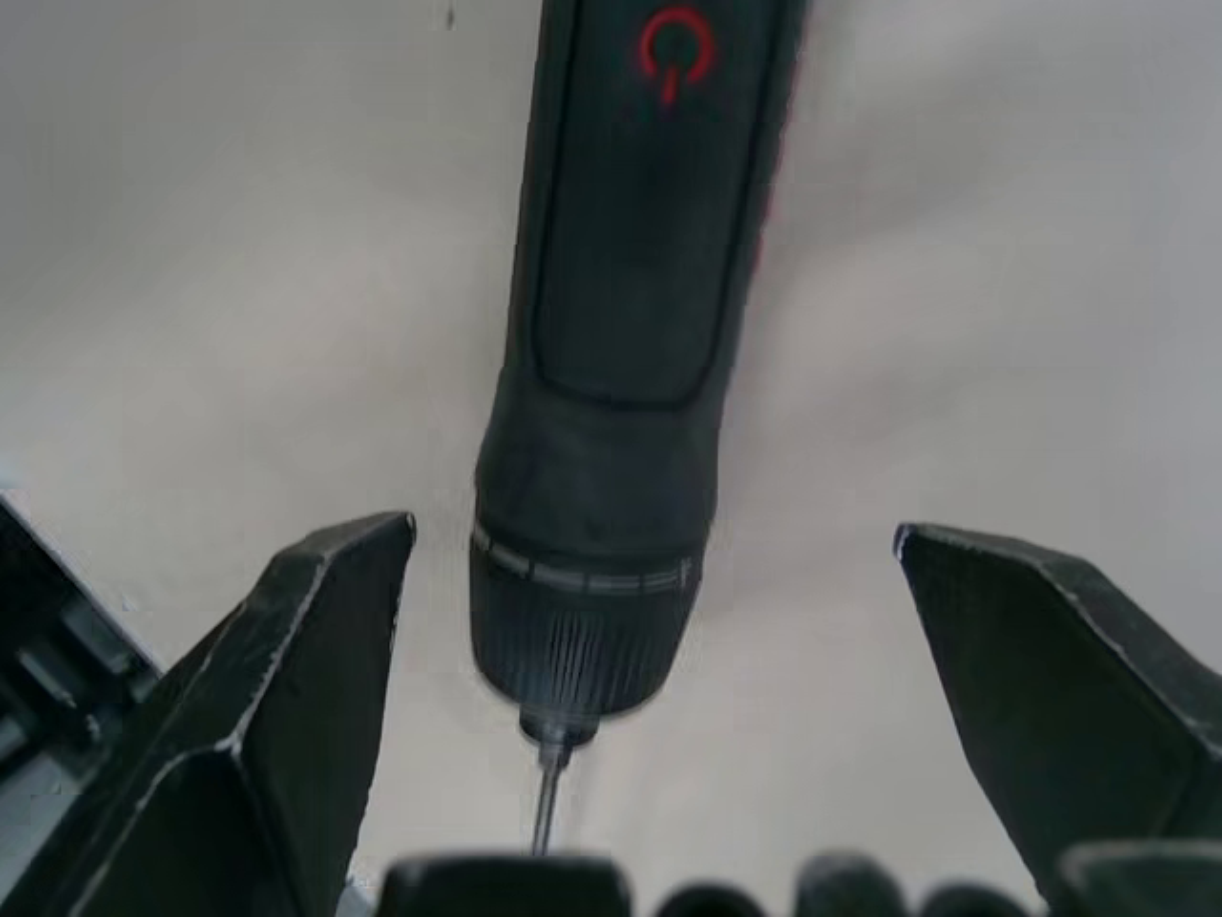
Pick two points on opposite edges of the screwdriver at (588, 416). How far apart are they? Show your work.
Actual size ≈ 3.5 cm
Edges: (492, 402), (719, 435)
Size in pixels = √((719 − 492)² + (435 − 402)²) = 229 px
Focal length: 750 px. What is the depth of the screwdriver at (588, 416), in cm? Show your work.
Distance from the camera = focal length × actual size ÷ size in pixels = 750 × 3.5 ÷ 229 = 11.5 cm
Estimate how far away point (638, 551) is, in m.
0.112
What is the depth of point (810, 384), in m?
0.132
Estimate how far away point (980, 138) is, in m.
0.119
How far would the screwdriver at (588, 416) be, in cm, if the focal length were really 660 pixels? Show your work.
Distance from the camera = focal length × actual size ÷ size in pixels = 660 × 3.5 ÷ 229 = 10.1 cm
